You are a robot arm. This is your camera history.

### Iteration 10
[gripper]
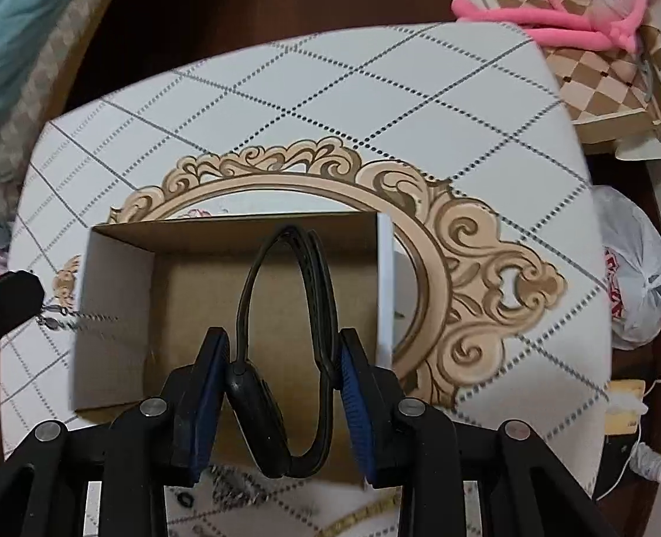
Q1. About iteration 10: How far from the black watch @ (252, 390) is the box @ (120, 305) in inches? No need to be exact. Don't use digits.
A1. Six inches


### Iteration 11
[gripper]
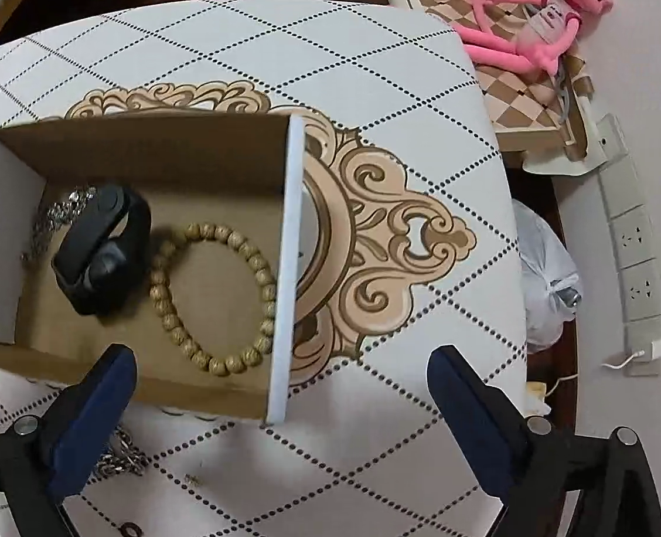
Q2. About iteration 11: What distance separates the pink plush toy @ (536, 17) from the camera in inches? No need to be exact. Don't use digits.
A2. Eighteen inches


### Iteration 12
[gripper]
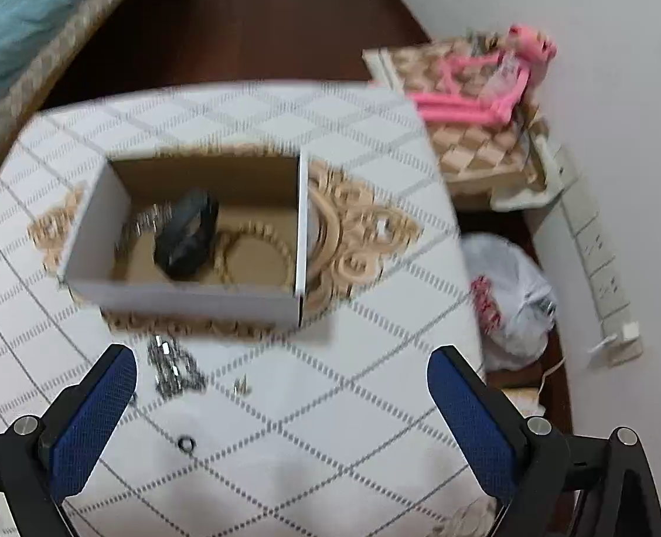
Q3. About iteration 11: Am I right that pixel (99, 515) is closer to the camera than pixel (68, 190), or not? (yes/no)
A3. Yes


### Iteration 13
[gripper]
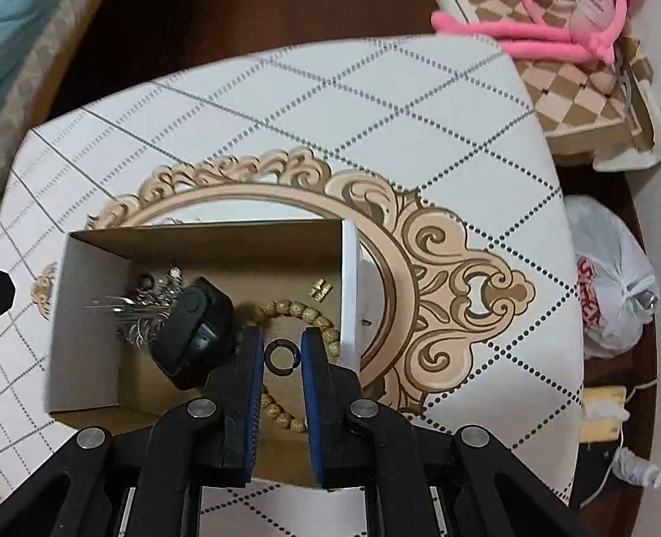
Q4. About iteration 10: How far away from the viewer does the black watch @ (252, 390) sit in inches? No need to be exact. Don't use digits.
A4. Four inches

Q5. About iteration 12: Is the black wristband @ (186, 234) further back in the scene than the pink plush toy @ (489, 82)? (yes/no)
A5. No

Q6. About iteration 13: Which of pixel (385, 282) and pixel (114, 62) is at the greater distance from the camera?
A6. Pixel (114, 62)

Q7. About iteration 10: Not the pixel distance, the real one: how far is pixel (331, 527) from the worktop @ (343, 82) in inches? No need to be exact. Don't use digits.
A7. Twelve inches

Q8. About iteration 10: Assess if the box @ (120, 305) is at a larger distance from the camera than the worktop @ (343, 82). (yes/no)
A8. No

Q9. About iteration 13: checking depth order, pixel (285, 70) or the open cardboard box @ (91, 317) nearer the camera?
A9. The open cardboard box @ (91, 317)

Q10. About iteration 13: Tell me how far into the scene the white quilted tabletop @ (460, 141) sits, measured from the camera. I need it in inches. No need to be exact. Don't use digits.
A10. Nine inches

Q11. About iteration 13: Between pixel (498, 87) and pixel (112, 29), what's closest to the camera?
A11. Pixel (498, 87)

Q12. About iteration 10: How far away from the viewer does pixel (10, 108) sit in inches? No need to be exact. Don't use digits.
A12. Fourteen inches

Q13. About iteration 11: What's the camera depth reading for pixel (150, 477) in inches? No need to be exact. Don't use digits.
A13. Six inches

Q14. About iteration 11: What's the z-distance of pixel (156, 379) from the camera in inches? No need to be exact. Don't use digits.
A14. Seven inches

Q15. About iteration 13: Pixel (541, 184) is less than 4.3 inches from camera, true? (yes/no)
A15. No

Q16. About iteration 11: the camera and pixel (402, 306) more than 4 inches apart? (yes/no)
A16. Yes

